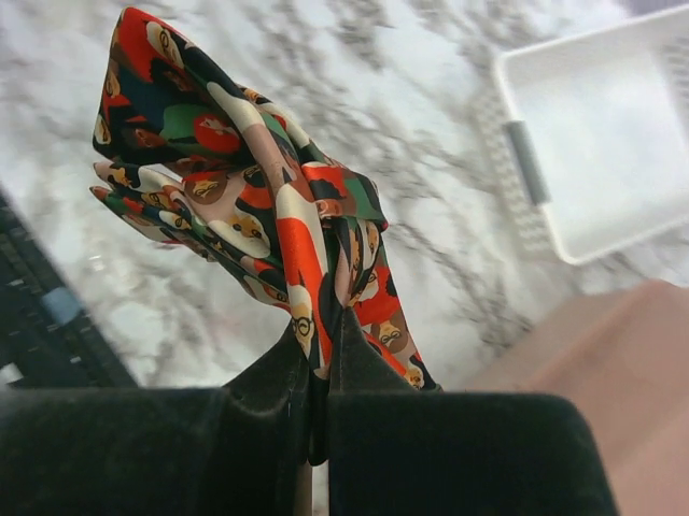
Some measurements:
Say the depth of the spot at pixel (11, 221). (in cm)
approximately 38.8 cm
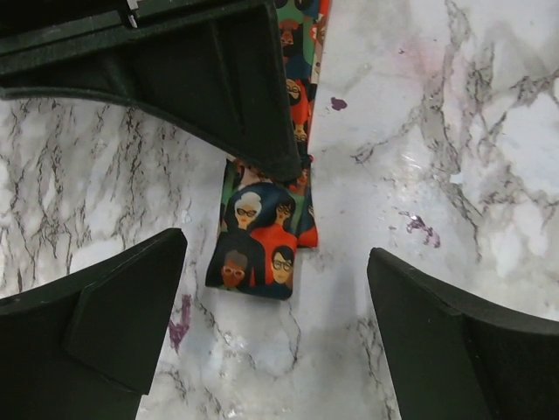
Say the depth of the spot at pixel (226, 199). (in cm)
approximately 17.6 cm
